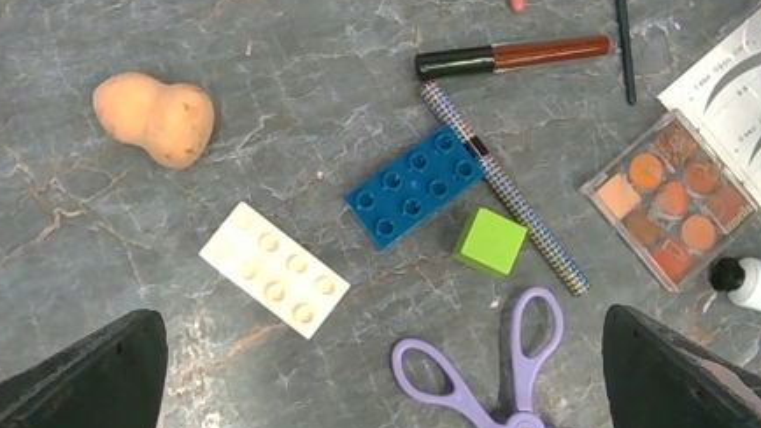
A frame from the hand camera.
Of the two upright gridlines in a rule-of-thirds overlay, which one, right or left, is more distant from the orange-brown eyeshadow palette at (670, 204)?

left

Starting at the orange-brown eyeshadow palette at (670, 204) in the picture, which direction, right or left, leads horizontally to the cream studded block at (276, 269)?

left

